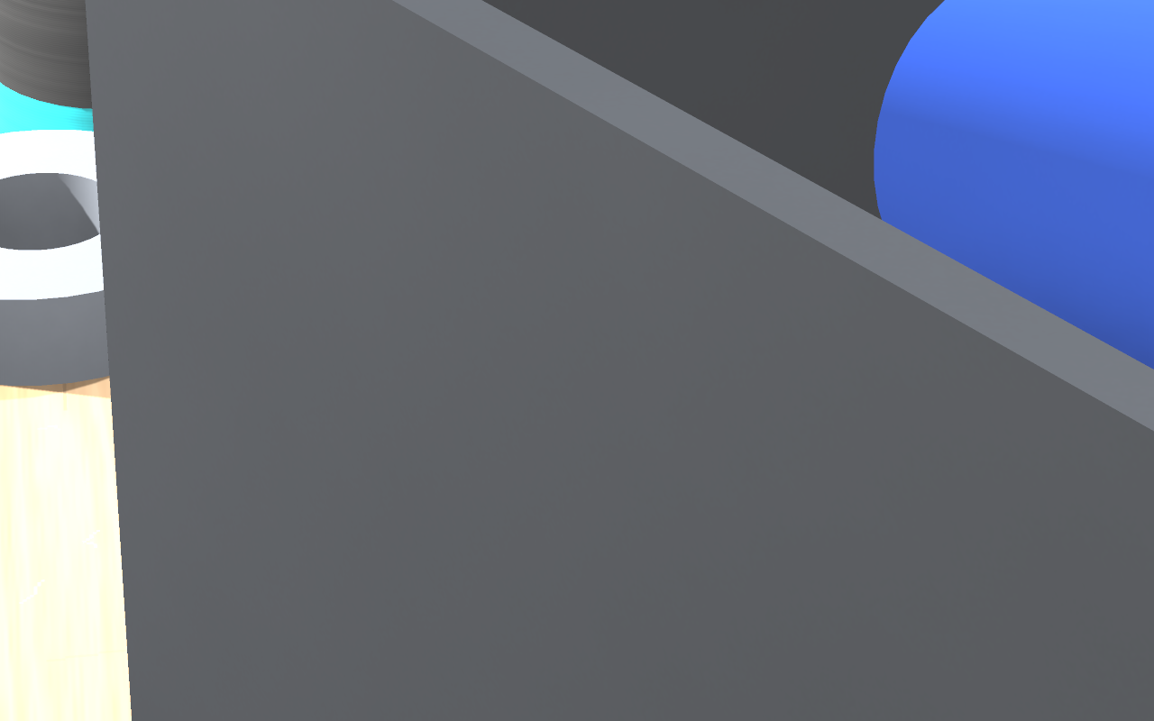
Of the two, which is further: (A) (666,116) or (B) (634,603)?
(B) (634,603)

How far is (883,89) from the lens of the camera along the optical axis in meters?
0.549

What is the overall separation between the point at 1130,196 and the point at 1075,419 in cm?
13.0

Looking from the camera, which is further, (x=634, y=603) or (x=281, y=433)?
(x=281, y=433)

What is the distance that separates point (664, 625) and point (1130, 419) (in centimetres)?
8.8

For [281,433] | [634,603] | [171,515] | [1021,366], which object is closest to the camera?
[1021,366]

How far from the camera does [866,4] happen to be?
0.538 metres

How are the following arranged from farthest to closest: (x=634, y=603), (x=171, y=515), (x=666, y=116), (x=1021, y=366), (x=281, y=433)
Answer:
1. (x=171, y=515)
2. (x=281, y=433)
3. (x=634, y=603)
4. (x=666, y=116)
5. (x=1021, y=366)

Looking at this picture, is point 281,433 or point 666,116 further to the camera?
point 281,433

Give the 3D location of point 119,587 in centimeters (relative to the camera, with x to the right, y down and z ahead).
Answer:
(-8.0, 4.0, 58.0)

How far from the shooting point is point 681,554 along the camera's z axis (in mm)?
378

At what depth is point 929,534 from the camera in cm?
34.2

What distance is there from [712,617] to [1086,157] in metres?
0.107

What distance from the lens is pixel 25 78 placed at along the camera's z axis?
706mm

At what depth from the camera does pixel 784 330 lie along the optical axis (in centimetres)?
35.0

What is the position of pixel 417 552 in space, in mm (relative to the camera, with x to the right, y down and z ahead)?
(-20, 24, 425)

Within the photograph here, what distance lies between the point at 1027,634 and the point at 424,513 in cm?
10.8

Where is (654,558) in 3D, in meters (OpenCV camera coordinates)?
(0.009, 0.023, 0.383)

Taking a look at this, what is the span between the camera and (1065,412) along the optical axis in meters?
0.319

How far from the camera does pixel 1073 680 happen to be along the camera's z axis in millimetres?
331

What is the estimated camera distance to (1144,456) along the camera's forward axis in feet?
1.025

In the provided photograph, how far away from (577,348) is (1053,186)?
0.331 ft

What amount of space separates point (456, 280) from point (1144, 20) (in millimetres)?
116
